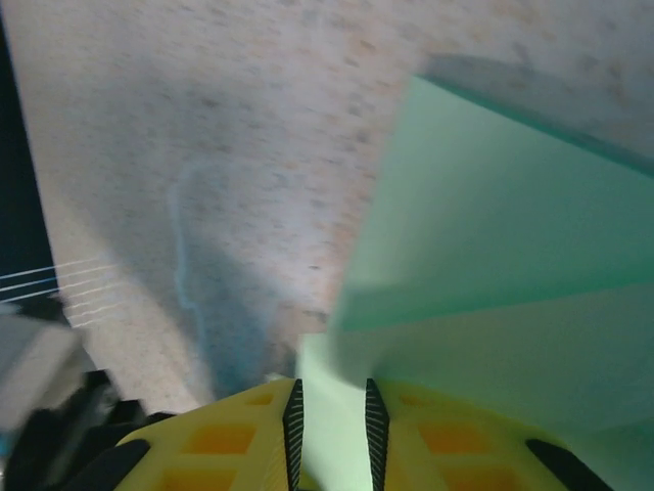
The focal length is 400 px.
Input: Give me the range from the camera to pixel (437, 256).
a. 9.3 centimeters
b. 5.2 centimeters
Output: a
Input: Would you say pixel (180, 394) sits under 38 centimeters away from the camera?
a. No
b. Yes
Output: b
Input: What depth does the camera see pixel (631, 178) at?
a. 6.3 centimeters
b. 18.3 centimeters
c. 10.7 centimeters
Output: a
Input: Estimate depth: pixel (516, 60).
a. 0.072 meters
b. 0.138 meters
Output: a
